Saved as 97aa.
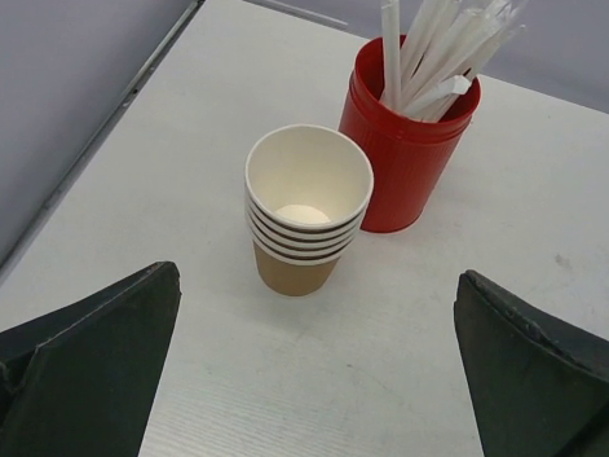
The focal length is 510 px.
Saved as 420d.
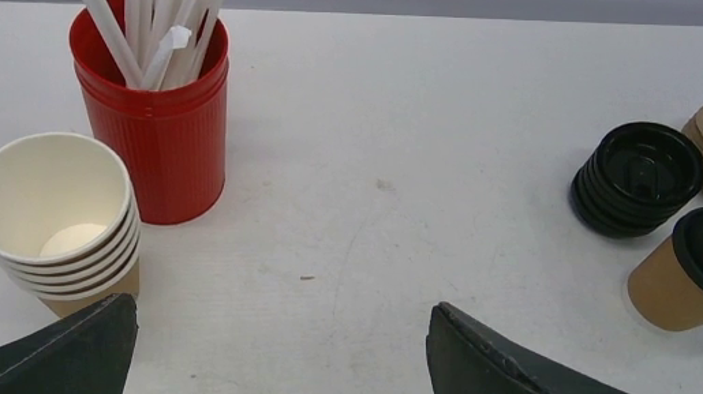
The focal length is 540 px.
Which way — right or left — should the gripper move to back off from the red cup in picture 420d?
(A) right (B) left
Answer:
A
